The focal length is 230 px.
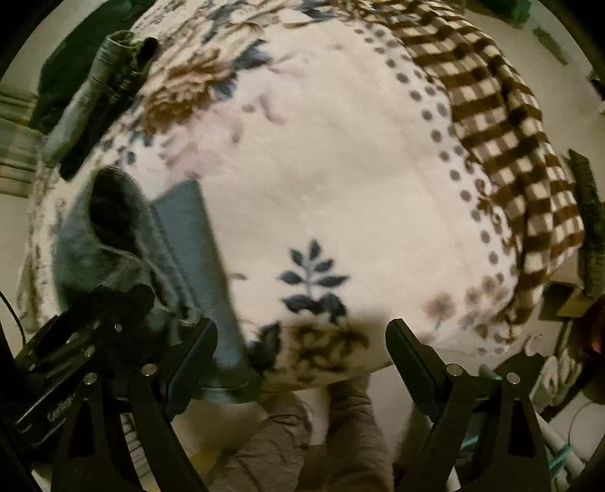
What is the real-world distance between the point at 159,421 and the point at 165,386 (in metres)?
0.019

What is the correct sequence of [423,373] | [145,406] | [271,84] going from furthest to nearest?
[271,84]
[423,373]
[145,406]

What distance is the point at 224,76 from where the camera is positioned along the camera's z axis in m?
0.198

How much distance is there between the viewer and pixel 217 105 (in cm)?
20.0

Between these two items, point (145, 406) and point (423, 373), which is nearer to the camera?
point (145, 406)

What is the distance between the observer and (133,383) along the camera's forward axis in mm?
54

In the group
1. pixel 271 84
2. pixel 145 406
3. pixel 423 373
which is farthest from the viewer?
pixel 271 84

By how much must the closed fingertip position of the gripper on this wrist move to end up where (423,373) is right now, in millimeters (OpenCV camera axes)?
(43, 6, -62)

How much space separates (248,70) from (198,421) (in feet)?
3.551

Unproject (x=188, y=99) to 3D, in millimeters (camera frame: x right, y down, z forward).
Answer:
(-134, -187, 209)

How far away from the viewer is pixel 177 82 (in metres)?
0.213

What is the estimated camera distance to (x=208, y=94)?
0.202 m

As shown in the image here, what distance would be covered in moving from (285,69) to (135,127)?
0.222m

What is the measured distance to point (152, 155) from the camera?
22.0 centimetres

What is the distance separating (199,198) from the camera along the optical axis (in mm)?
208

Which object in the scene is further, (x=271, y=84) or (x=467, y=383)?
(x=271, y=84)

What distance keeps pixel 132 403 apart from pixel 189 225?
0.188 metres

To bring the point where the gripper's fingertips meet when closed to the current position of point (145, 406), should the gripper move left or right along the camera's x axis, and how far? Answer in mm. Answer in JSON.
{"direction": "left", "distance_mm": 46}

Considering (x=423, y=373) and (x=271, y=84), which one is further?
(x=271, y=84)

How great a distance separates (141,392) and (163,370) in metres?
0.014

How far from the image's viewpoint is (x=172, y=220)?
0.688 ft

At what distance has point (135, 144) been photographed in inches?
8.93

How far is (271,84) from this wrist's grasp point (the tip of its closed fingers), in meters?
0.218

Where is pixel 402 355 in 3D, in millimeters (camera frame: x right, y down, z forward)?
(44, 43, 86)

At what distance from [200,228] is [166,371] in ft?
0.542

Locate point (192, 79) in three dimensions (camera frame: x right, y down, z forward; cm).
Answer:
(-13.6, -22.4, 20.8)

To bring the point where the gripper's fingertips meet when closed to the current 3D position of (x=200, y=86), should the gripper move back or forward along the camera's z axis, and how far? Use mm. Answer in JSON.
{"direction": "forward", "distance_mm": 76}
